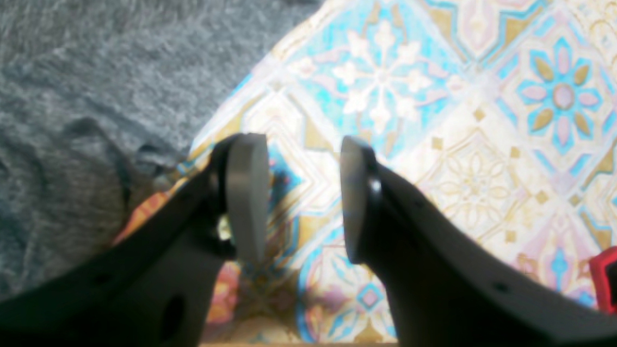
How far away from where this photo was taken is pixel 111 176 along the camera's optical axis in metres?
0.149

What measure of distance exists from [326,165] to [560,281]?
17.5cm

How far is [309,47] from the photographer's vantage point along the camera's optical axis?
0.175 metres

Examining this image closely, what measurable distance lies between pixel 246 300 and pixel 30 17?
0.618 feet

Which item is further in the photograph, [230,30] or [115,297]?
[230,30]

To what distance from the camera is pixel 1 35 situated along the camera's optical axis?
14.7 cm

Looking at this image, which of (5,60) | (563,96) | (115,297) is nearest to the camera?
(115,297)

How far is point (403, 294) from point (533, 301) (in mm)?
31

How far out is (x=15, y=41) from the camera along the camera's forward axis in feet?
0.484

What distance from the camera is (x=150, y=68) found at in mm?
160

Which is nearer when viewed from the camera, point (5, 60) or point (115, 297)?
point (115, 297)

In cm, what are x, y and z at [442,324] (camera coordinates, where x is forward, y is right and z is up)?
(6.3, 2.8, -3.2)

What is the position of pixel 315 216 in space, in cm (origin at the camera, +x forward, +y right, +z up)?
(17.2, 0.4, -2.5)

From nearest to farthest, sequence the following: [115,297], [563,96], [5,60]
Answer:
[115,297]
[5,60]
[563,96]

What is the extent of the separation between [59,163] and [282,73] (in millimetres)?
124

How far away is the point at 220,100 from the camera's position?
166 mm

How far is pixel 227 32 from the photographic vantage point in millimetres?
168

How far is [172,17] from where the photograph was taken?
0.162 meters

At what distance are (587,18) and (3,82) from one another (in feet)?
1.181

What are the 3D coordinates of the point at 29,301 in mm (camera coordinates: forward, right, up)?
(49, -48, -22)

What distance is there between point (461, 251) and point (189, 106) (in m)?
0.149

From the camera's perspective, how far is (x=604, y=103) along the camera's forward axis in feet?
0.693
